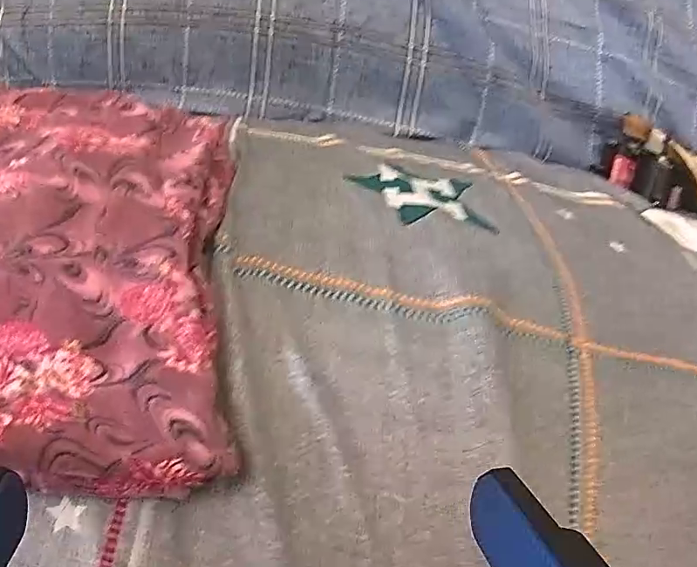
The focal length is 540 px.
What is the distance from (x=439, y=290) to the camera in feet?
0.963

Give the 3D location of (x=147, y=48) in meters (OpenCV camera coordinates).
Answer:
(-0.193, -0.242, 0.479)

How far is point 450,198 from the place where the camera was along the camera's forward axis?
382 millimetres

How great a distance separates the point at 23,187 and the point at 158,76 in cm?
31.6

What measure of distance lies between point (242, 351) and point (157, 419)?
5.7 centimetres

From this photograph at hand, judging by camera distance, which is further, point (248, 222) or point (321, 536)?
point (248, 222)

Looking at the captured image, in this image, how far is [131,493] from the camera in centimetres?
17.6

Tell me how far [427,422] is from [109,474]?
0.133m

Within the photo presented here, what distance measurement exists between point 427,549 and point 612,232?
318mm

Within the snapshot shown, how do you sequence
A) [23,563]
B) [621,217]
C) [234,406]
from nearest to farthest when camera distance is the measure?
[23,563] < [234,406] < [621,217]

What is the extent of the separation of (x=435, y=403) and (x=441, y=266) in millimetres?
100

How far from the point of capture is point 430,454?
0.216 m

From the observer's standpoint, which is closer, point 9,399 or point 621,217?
point 9,399

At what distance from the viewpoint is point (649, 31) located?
1.598 feet

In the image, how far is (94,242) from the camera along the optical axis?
0.218 m

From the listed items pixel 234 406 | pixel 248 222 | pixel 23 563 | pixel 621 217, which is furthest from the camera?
pixel 621 217

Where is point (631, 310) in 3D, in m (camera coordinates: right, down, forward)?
(0.192, 0.017, 0.324)

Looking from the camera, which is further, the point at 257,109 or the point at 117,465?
the point at 257,109

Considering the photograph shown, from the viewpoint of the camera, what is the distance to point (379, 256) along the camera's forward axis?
1.001ft

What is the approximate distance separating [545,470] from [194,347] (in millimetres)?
168

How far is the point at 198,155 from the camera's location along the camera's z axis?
0.293 metres

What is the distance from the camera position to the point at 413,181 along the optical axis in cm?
39.3

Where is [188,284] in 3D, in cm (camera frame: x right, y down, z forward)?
(-6.8, 0.0, 22.4)
